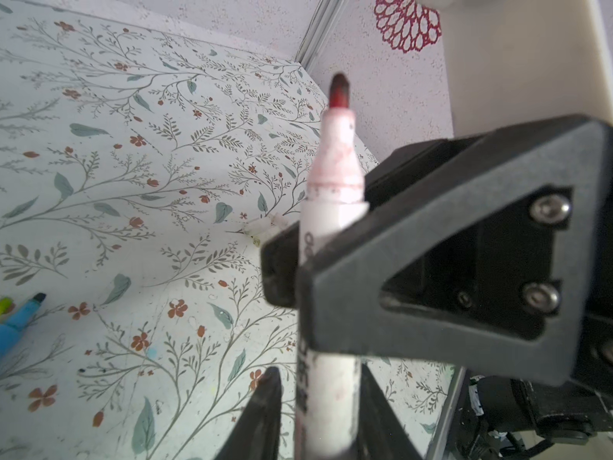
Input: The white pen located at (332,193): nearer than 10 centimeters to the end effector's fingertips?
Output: Yes
